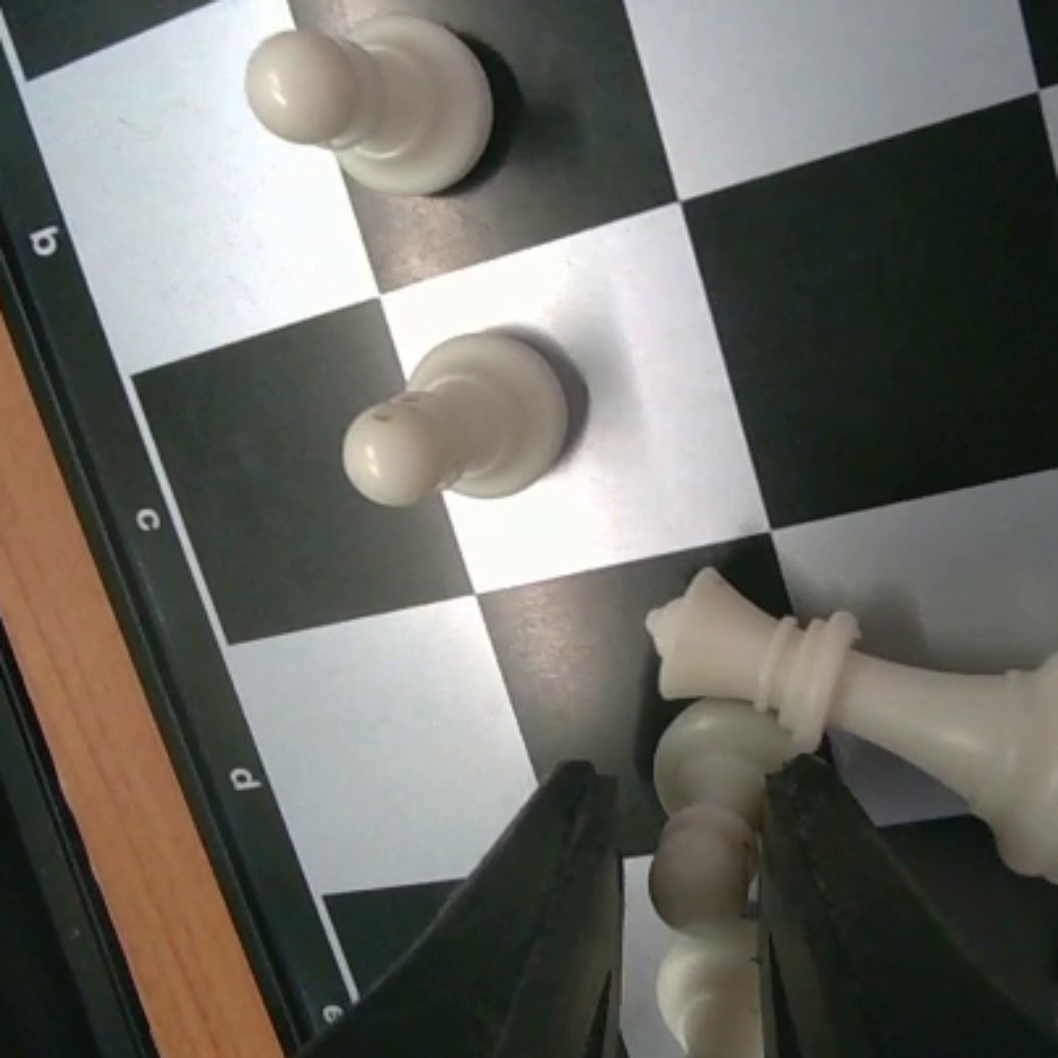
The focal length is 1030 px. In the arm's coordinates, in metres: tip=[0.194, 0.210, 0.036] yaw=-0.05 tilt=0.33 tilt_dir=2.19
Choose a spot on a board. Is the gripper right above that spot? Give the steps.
Board: at (993, 213)
Going straight down, the gripper lands at: (687, 811)
Error right in the picture ≈ 0.024 m
Error up in the picture ≈ 0.054 m
Picture right, in the arm's axes = (cos(yaw), sin(yaw)) = (cos(-0.05), sin(-0.05)) = (0.999, -0.050)
Picture up, in the arm's axes = (-sin(yaw), cos(yaw)) = (0.050, 0.999)
Move = error right × picture right + error up × picture up = 0.024 × (0.999, -0.050) + 0.054 × (0.050, 0.999) = (0.027, 0.053) m
Target = tip + move = (0.194, 0.210) + (0.027, 0.053) = (0.221, 0.263) m
Distance to move = √(0.027² + 0.053²) = 0.059 m
Lined up (within 0.02 m)? 0.059 ≥ 0.02, so no
